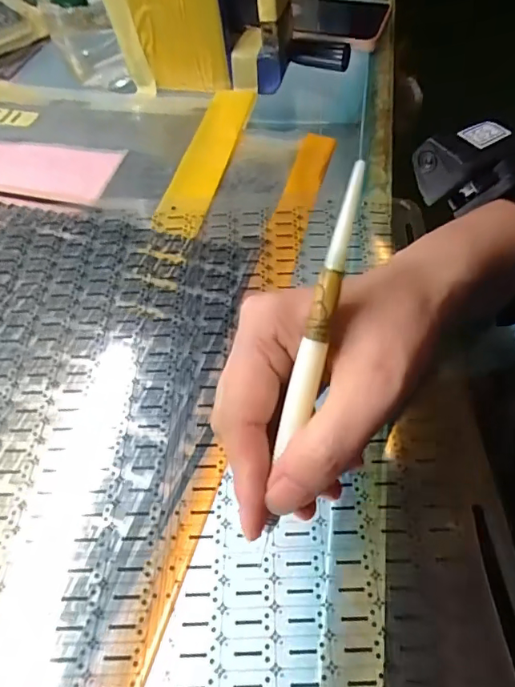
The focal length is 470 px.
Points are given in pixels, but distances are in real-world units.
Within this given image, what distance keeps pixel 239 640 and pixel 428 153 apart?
0.237m

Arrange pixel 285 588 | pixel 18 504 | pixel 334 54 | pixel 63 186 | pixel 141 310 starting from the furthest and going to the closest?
pixel 334 54 → pixel 63 186 → pixel 141 310 → pixel 18 504 → pixel 285 588

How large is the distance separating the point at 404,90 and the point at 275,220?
0.784 feet

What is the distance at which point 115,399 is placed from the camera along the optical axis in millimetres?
234

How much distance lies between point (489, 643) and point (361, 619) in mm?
46

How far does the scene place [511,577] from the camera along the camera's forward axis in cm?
18.4

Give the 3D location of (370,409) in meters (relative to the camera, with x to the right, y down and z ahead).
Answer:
(0.038, 0.022, 0.156)

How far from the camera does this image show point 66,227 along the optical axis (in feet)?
1.001

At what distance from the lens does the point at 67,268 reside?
284mm

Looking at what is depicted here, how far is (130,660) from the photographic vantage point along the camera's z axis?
17.3 cm

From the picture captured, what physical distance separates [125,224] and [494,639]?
0.928 feet

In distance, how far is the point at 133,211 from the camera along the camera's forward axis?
310 millimetres

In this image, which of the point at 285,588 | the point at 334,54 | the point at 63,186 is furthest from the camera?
the point at 334,54

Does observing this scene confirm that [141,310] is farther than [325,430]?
Yes

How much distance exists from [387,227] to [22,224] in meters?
0.231

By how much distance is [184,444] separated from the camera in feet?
0.721

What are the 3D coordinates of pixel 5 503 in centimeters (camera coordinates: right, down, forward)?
(-10.9, 6.9, 20.9)

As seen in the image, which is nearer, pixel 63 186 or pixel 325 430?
pixel 325 430

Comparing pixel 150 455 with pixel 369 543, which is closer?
pixel 369 543

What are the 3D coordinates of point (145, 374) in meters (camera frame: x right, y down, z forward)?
(-0.056, 0.016, 0.241)

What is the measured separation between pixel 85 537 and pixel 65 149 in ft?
0.926

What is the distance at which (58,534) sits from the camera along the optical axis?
7.88 inches

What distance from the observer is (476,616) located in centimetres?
17.2
